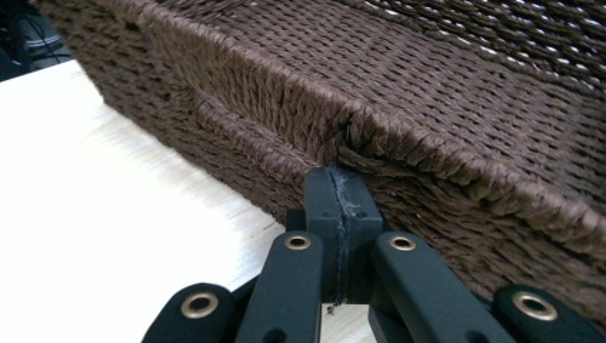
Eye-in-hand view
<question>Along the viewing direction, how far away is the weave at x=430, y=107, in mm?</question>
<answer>The weave at x=430, y=107 sits about 241 mm away.</answer>
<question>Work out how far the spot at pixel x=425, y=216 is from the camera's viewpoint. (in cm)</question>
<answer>Approximately 9.9 cm.</answer>
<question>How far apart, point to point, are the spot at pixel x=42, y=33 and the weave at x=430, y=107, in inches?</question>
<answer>76.6 in</answer>
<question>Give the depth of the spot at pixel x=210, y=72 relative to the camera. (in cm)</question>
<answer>The depth is 12.6 cm.</answer>
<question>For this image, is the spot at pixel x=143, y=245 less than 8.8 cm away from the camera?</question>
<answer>no</answer>
